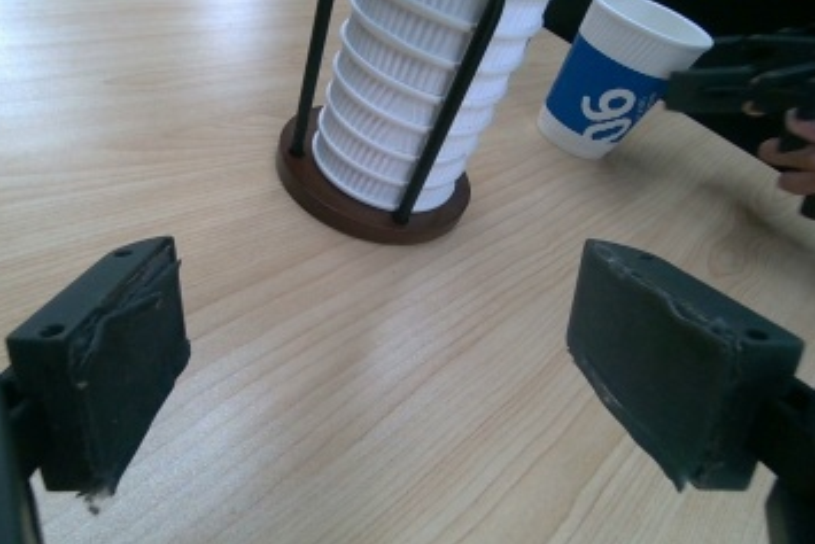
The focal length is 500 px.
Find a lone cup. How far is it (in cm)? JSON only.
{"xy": [604, 76], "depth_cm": 31.6}
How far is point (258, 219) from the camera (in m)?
0.230
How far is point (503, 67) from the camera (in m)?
0.198
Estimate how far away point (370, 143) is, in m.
0.219
